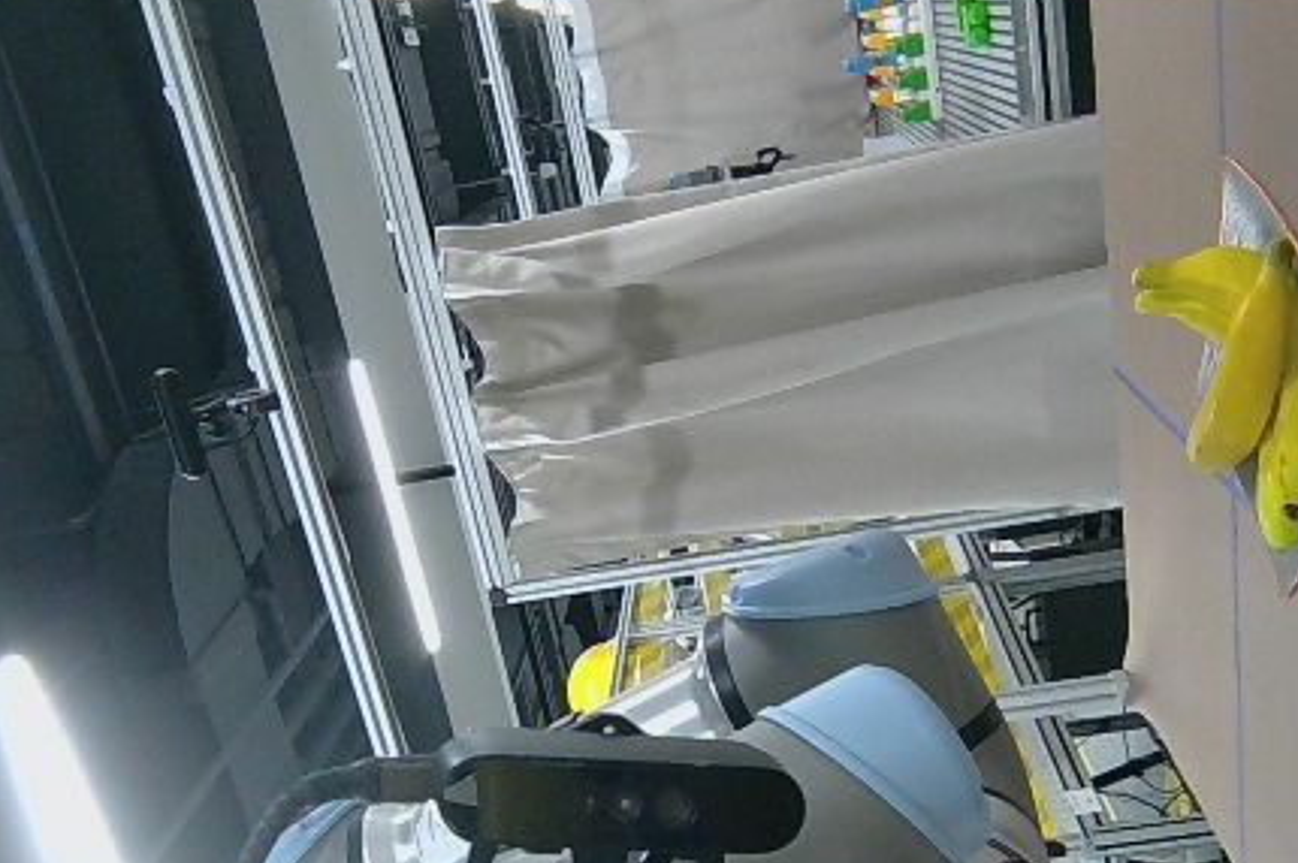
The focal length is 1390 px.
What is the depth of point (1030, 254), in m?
1.92
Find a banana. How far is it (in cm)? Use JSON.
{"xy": [1236, 408], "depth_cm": 86.9}
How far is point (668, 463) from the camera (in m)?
2.12
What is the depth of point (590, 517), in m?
2.18
